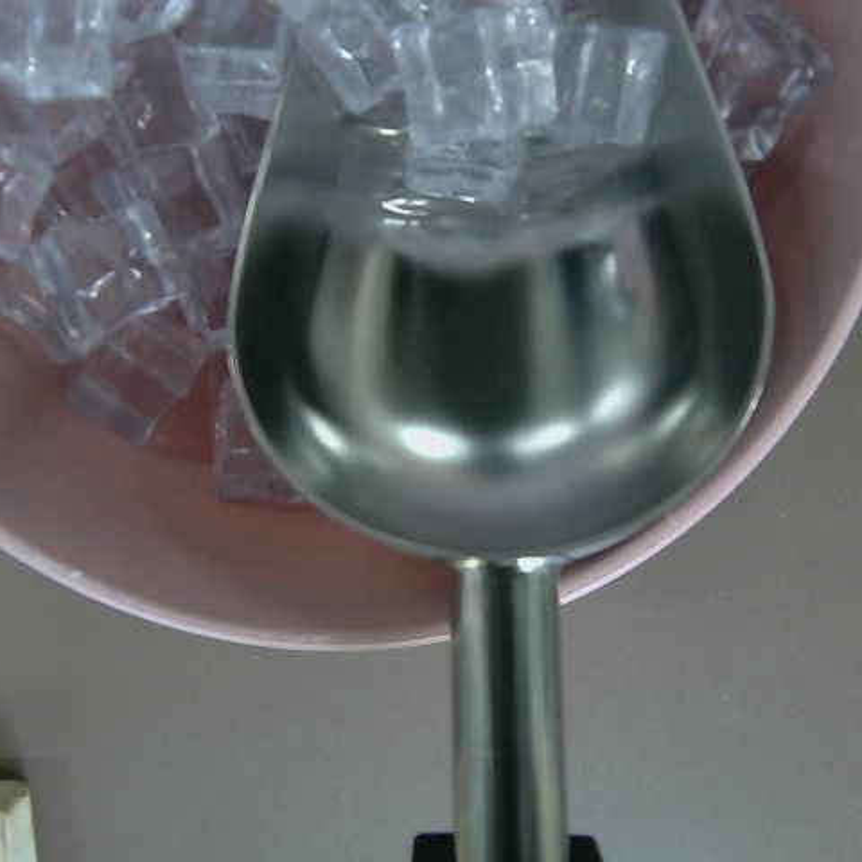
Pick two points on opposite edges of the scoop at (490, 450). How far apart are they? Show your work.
Actual size ≈ 9.0 cm
Edges: (299, 487), (755, 401)
Apparent size = √((755 - 299)² + (487 - 401)²) = 464 px
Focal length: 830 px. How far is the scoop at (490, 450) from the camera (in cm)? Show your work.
Depth = focal length × actual size / apparent size = 830 × 9.0 / 464 = 16.1 cm
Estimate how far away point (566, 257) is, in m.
0.173
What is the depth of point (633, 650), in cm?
25.5
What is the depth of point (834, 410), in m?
0.246
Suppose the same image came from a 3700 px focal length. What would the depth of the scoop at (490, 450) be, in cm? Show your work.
Depth = focal length × actual size / apparent size = 3700 × 9.0 / 464 = 71.8 cm
